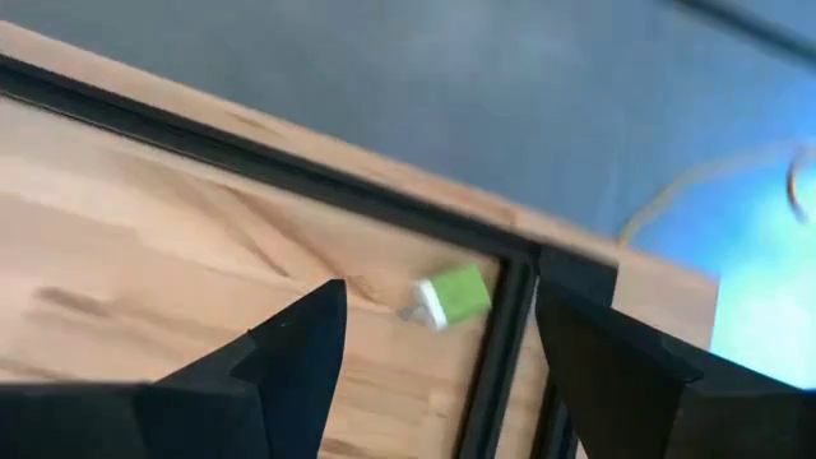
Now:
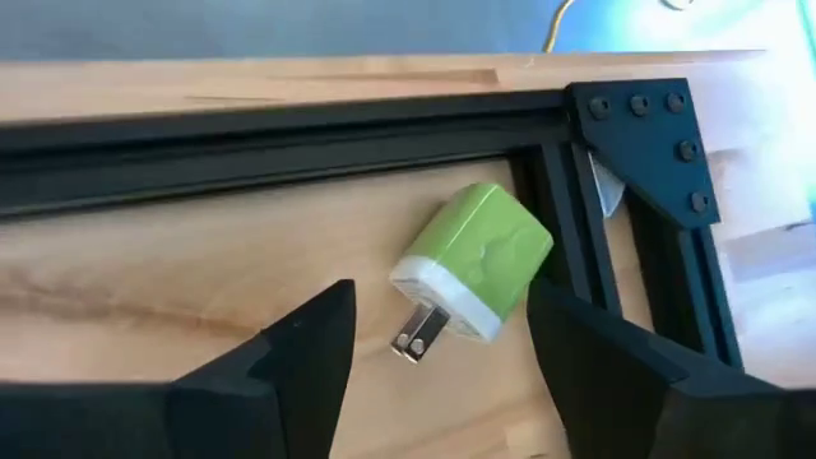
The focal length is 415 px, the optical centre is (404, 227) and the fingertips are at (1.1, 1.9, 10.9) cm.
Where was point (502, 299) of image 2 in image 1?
[453, 311]
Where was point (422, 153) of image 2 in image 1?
[455, 236]
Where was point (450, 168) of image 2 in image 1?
[468, 250]
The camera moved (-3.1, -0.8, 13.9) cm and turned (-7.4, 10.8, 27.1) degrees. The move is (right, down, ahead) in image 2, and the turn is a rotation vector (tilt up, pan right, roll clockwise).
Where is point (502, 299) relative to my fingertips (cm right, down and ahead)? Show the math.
Same point in image 1: (453, 311)
Lens distortion: small
Corrected for the turn = (453, 311) rotated by (7.4, -10.8, -27.1) degrees = (397, 245)
Parallax in x = 397 − 502 = -105 px
Pixels from centre = 397 − 404 = -7 px
Depth = (focal length × move right − pixels from centre × move ahead) ÷ parallax = (415 × (-3.1) − (-7) × 13.9) ÷ (-105) = (-1286.5 − (-97.3)) ÷ (-105) = -1189.2 ÷ (-105) = 11.3 cm
Right of the camera = (x − centre x) × depth ÷ focal length = (502 − 404) × 11.3 ÷ 415 = 2.7 cm
Down from the camera = (y − centre y) × depth ÷ focal length = (299 − 227) × 11.3 ÷ 415 = 2.0 cm
Offset = (right, down, depth) − fingertips = (2.7, 2.0, 11.3) − (1.1, 1.9, 10.9) = (1.6, 0.1, 0.4) cm
Between the fingers? yes
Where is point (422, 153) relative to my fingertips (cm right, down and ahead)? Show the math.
Same point in image 1: (455, 236)
Lens distortion: small
Corrected for the turn = (455, 236) rotated by (7.4, -10.8, -27.1) degrees = (365, 178)
Parallax in x = 365 − 422 = -57 px
Pixels from centre = 365 − 404 = -39 px
Depth = (focal length × move right − pixels from centre × move ahead) ÷ parallax = (415 × (-3.1) − (-39) × 13.9) ÷ (-57) = (-1286.5 − (-542.1)) ÷ (-57) = -744.4 ÷ (-57) = 13.1 cm
Right of the camera = (x − centre x) × depth ÷ focal length = (422 − 404) × 13.1 ÷ 415 = 0.6 cm
Down from the camera = (y − centre y) × depth ÷ focal length = (153 − 227) × 13.1 ÷ 415 = -2.3 cm
Offset = (right, down, depth) − fingertips = (0.6, -2.3, 13.1) − (1.1, 1.9, 10.9) = (-0.5, -4.2, 2.2) cm
Between the fingers? no
